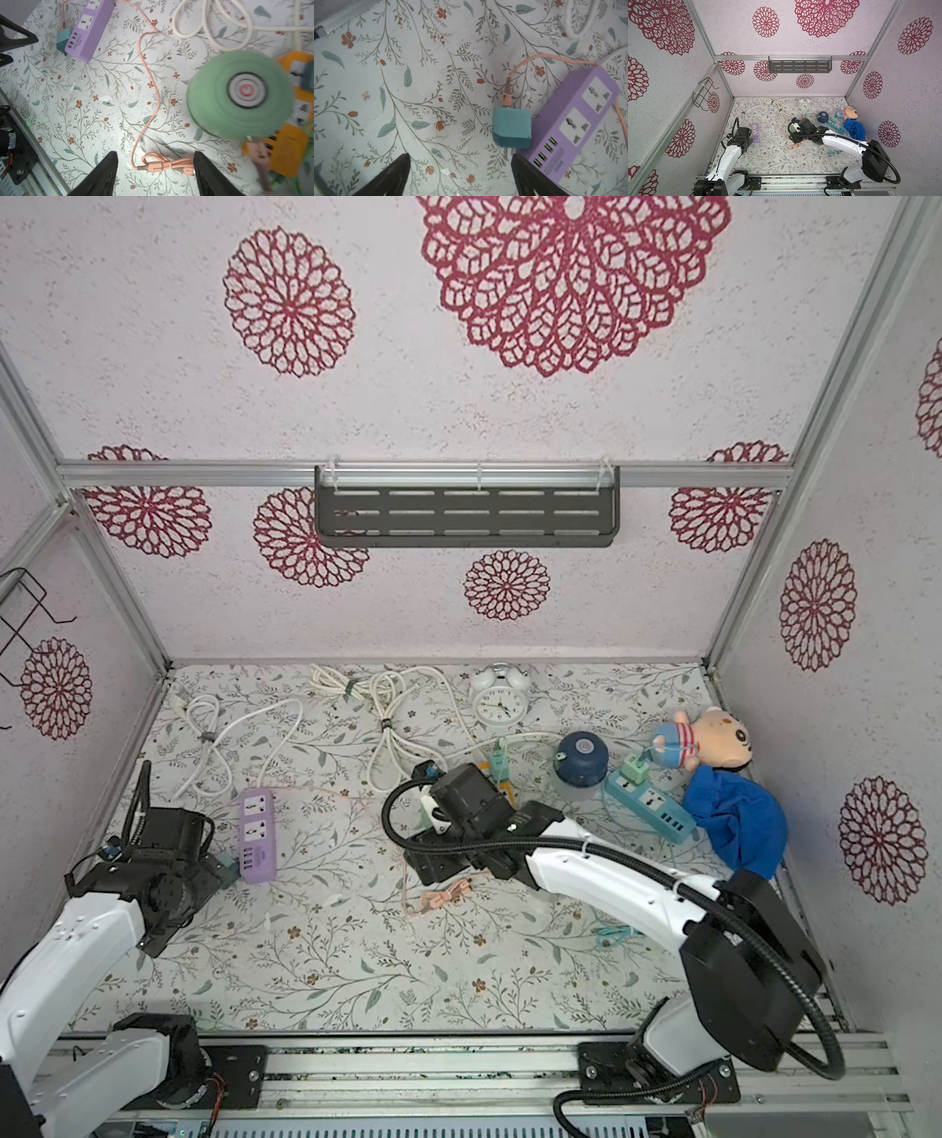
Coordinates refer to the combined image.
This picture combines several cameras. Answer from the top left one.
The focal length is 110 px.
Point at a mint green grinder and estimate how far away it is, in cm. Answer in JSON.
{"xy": [237, 94], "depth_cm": 9.1}
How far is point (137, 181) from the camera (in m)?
0.206
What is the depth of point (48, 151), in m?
0.259
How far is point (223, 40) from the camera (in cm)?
21.1
